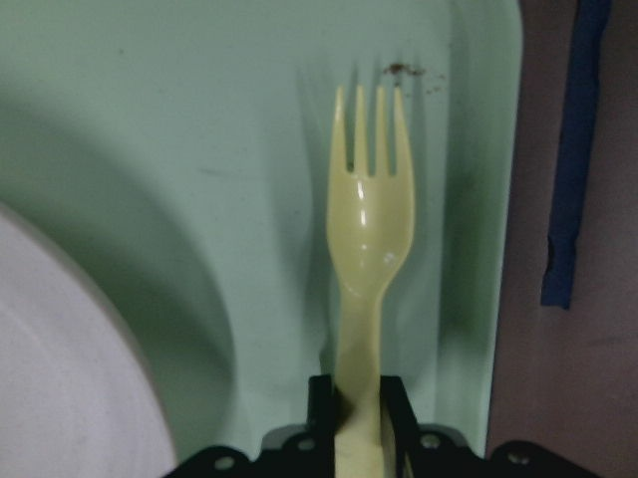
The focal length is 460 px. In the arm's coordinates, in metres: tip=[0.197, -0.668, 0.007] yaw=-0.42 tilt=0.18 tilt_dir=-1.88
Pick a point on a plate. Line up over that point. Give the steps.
Plate: pixel (81, 412)
Spot straight below the gripper: (356, 408)
Error right in the picture ≈ -0.095 m
Error up in the picture ≈ 0.001 m
Picture right, in the arm's axes = (cos(yaw), sin(yaw)) = (cos(-0.42), sin(-0.42)) = (0.913, -0.408)
Picture up, in the arm's axes = (-sin(yaw), cos(yaw)) = (0.408, 0.913)
Move = error right × picture right + error up × picture up = -0.095 × (0.913, -0.408) + 0.001 × (0.408, 0.913) = (-0.086, 0.040) m
Goal = tip + move = (0.197, -0.668) + (-0.086, 0.040) = (0.111, -0.628) m
Length of the move = √((-0.086)² + 0.040²) = 0.095 m
Already lined up (within 0.02 m)? 0.095 ≥ 0.02, so no
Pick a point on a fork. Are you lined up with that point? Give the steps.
Fork: pixel (371, 206)
Spot straight below the gripper: (356, 408)
Error right in the picture ≈ 0.004 m
Error up in the picture ≈ 0.073 m
Picture right, in the arm's axes = (cos(yaw), sin(yaw)) = (cos(-0.42), sin(-0.42)) = (0.913, -0.408)
Picture up, in the arm's axes = (-sin(yaw), cos(yaw)) = (0.408, 0.913)
Move = error right × picture right + error up × picture up = 0.004 × (0.913, -0.408) + 0.073 × (0.408, 0.913) = (0.033, 0.065) m
Goal = tip + move = (0.197, -0.668) + (0.033, 0.065) = (0.230, -0.603) m
Length of the move = √(0.033² + 0.065²) = 0.073 m
Lined up (within 0.02 m)? 0.073 ≥ 0.02, so no
